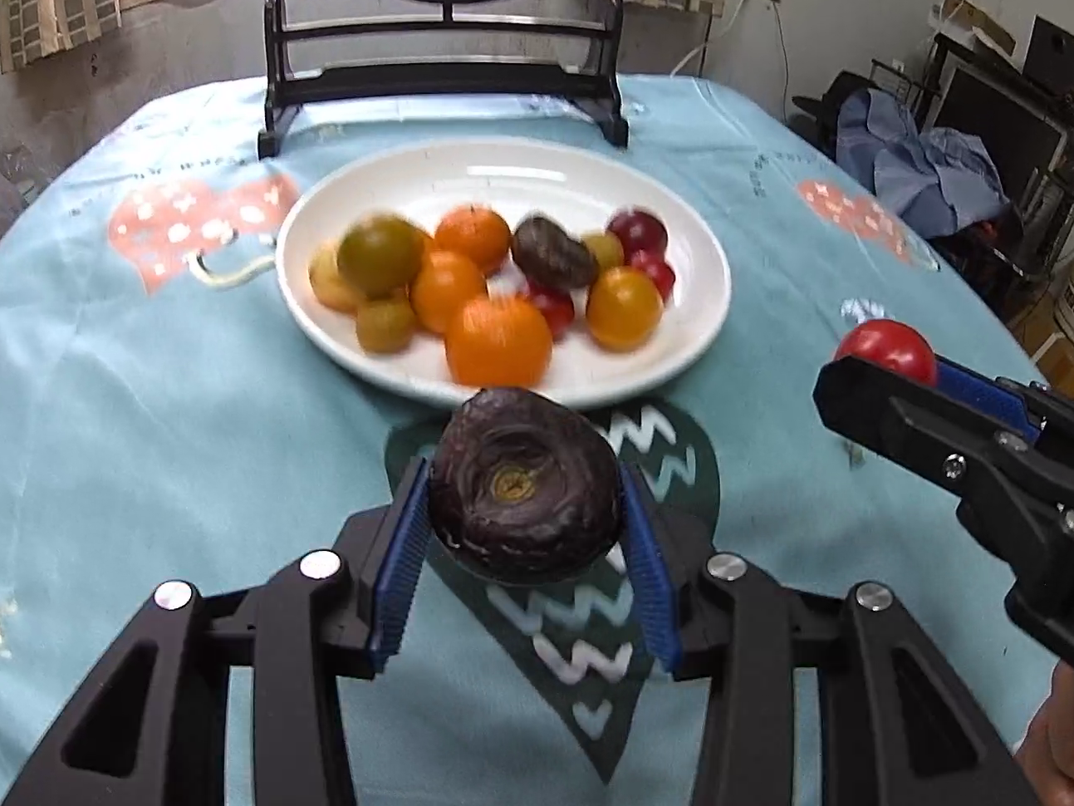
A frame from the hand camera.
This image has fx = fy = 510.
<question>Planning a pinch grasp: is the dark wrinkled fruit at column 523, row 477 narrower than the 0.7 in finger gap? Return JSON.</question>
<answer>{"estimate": false}</answer>
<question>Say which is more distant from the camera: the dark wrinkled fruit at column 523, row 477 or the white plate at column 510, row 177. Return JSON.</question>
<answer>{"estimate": "white plate"}</answer>
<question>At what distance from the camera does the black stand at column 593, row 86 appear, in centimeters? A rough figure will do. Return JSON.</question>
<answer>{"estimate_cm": 50}</answer>
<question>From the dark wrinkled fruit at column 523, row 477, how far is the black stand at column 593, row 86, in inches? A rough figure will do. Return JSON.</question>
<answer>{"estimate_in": 20}</answer>
